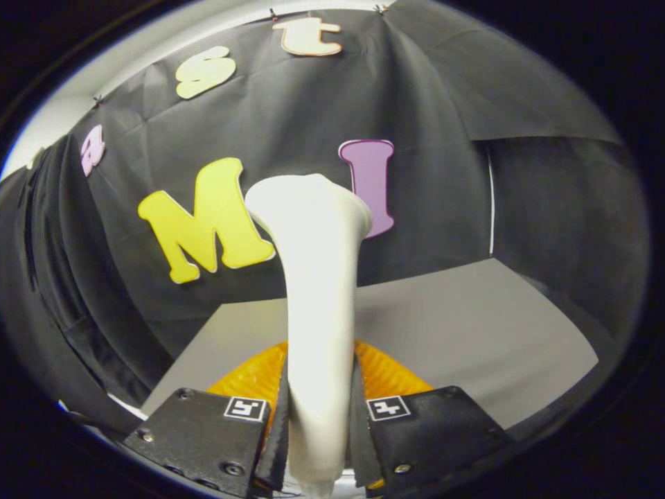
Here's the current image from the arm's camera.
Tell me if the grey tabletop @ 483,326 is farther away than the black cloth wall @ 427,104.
no
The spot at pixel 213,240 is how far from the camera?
The depth is 53.2 centimetres.
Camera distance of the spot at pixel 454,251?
I'd estimate 57.1 centimetres.
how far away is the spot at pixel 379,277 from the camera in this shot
It's about 61.6 centimetres away.
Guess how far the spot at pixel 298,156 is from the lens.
About 47.9 centimetres.
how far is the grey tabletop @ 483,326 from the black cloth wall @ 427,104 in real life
~56.7 centimetres
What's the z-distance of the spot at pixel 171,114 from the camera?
About 39.0 centimetres from the camera.
